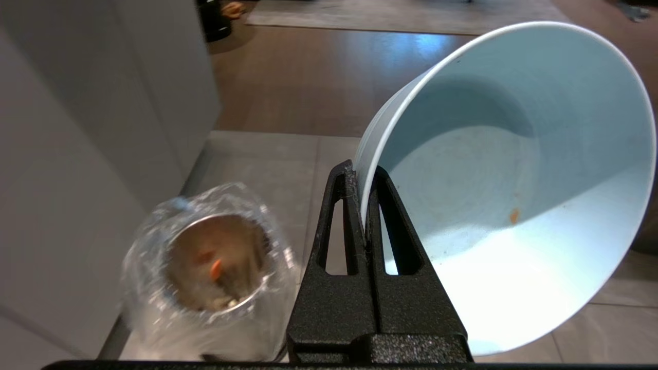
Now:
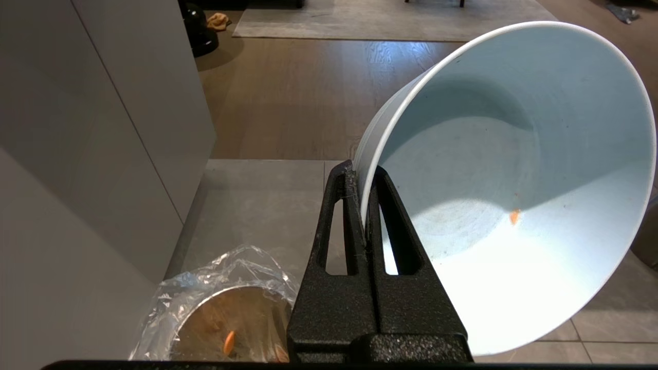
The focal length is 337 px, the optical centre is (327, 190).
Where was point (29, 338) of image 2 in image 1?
[52, 232]
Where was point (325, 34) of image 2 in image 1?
[333, 24]
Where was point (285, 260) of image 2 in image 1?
[277, 216]
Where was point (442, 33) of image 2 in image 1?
[448, 26]
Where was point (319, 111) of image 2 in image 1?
[320, 92]
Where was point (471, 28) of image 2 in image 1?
[476, 22]
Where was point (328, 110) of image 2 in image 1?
[329, 92]
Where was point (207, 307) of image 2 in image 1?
[197, 233]
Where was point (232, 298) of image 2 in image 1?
[219, 226]
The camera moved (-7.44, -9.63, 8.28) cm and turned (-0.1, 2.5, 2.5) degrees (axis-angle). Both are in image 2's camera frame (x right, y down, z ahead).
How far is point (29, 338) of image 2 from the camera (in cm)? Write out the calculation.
Match in image 1: (52, 232)
Lens distortion: small
Corrected for the turn = (52, 232) rotated by (0.1, -2.5, -2.5) degrees = (29, 246)
Shift in y = 246 - 338 = -92 px
Pixels from centre = 246 - 190 = 56 px
Depth = (focal length · move down - pixels from centre · move ahead) / shift = (337 · (-9.63) - 56 · 8.28) / (-92) = (-3245.31 - 463.68) / (-92) = -3708.99 / (-92) = 40.3 cm
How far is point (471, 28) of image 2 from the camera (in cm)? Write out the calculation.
Match in image 1: (476, 22)
Lens distortion: small
Corrected for the turn = (476, 22) rotated by (0.1, -2.5, -2.5) degrees = (452, 18)
Shift in x = 452 - 471 = -19 px
Pixels from centre = 452 - 327 = 125 px
Depth = (focal length · move right - pixels from centre · move ahead) / shift = (337 · (-7.44) - 125 · 8.28) / (-19) = (-2507.28 - 1035) / (-19) = -3542.28 / (-19) = 186.4 cm
